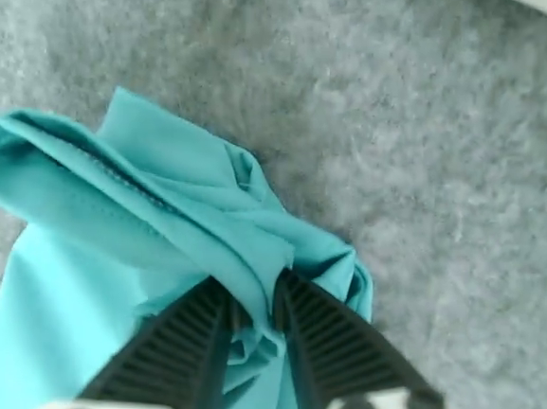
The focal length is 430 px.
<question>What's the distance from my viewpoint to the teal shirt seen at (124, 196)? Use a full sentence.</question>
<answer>Measured from the camera, the teal shirt seen at (124, 196) is 112 millimeters away.</answer>
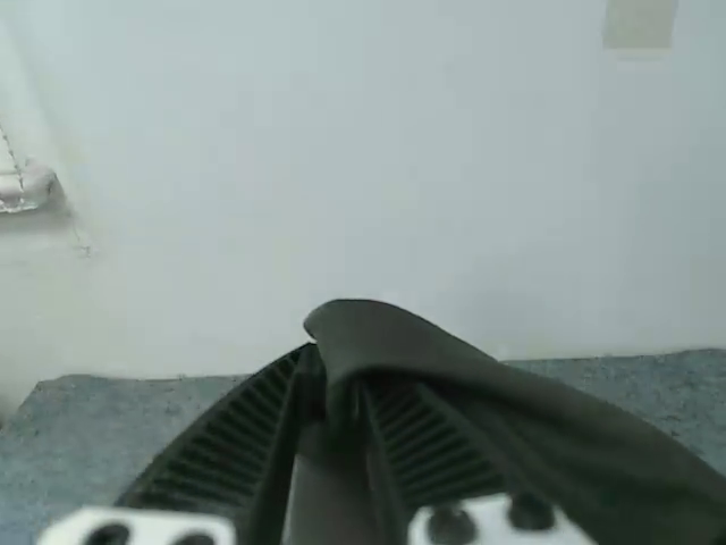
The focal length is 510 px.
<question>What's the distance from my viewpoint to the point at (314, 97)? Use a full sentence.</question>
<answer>Measured from the camera, the point at (314, 97) is 412 millimeters away.</answer>
